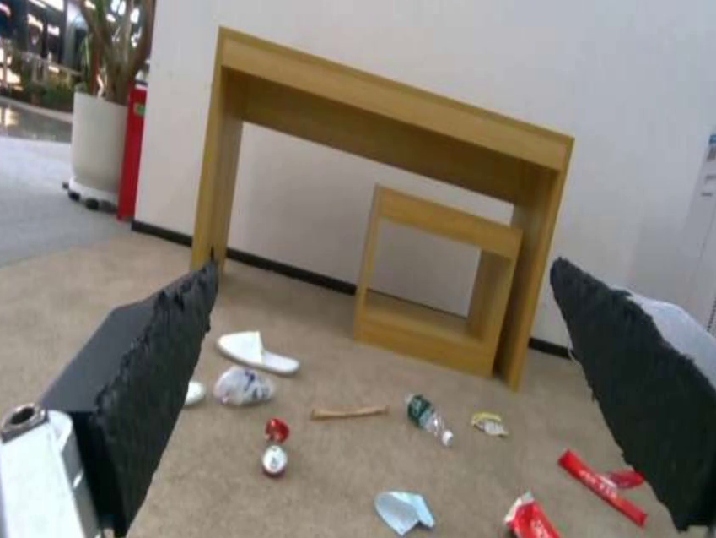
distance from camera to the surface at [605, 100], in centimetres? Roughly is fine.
204 centimetres
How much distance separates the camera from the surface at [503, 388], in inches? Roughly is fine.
61 inches
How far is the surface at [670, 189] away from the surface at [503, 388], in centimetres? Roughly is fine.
134 centimetres
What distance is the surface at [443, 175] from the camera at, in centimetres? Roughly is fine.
181 centimetres
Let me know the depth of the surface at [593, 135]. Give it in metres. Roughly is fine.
2.06 metres
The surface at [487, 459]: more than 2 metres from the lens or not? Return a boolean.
false
